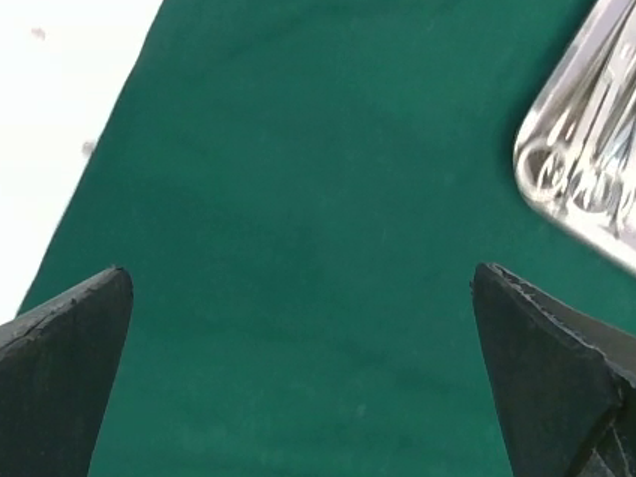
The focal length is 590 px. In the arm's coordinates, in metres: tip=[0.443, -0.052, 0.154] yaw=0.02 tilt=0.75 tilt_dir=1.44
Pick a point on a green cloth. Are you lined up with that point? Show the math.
Green cloth: pixel (300, 191)
Going straight down, the gripper lands at: (274, 197)
Offset right in the image ≈ 0.013 m
Offset up in the image ≈ 0.003 m
Image right, in the arm's axes = (cos(yaw), sin(yaw)) = (cos(0.02), sin(0.02)) = (1.000, 0.020)
Image up, in the arm's axes = (-sin(yaw), cos(yaw)) = (-0.020, 1.000)
Move = offset right × image right + offset up × image up = 0.013 × (1.000, 0.020) + 0.003 × (-0.020, 1.000) = (0.013, 0.003) m
New position = tip + move = (0.443, -0.052) + (0.013, 0.003) = (0.456, -0.049) m
Length of the move = √(0.013² + 0.003²) = 0.013 m
Lined up (within 0.02 m)? 0.013 < 0.02, so yes
